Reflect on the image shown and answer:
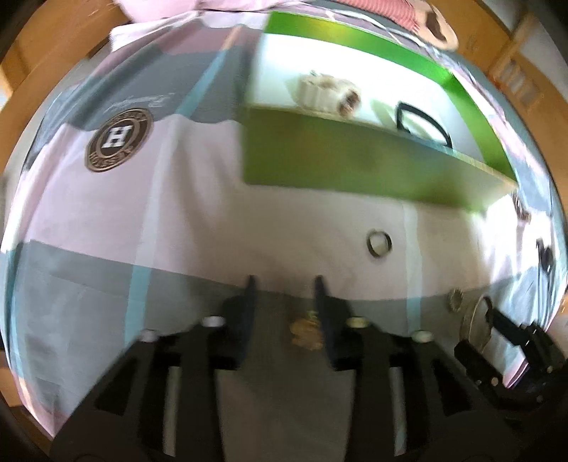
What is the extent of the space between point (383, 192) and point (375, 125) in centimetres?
7.7

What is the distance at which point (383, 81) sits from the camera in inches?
9.24

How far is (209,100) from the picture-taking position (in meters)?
0.181

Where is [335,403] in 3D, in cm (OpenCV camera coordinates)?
(3.5, 11.9, 10.9)

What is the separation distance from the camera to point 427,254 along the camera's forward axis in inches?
6.19

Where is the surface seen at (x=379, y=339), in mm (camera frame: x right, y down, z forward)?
(34, 40, 65)

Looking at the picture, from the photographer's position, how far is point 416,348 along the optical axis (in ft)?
0.190

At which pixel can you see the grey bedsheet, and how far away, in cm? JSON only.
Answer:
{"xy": [177, 213], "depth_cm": 13.9}

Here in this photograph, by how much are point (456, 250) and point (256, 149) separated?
202 mm

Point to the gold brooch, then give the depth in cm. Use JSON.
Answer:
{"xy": [305, 332], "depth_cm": 12.1}

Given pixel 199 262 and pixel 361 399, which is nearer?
pixel 361 399

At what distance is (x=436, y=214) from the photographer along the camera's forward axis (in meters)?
0.173

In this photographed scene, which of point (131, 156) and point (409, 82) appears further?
point (409, 82)

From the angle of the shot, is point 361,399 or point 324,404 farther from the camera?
point 324,404

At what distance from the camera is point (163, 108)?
171 mm

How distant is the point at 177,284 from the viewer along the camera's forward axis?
12.4 cm

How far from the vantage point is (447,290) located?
0.488ft

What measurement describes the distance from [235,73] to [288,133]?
0.560ft

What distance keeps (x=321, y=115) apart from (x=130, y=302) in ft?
0.524
